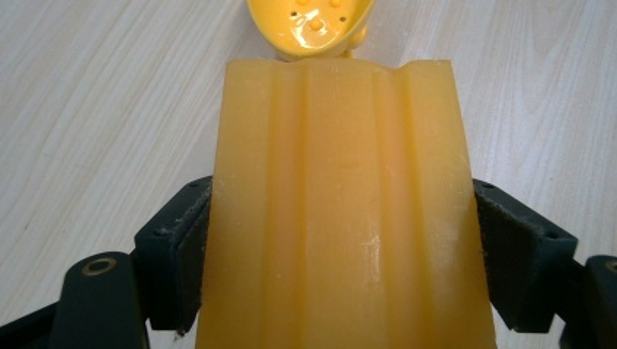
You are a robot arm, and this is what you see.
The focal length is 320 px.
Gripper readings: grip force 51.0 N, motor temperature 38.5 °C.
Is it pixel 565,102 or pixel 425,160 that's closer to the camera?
pixel 425,160
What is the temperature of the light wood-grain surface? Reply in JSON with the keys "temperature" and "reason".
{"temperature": null, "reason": "A photo can't show how warm or cold the surface is."}
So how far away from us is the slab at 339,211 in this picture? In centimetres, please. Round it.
8 cm
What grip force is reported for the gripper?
The reported grip force is 51.0 N.
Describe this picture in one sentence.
A grooved, orange-yellow block sits between two black gripper fingers above a light wood-grain surface, with a shiny yellow object with holes just beyond it.
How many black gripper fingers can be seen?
There are two black gripper fingers.
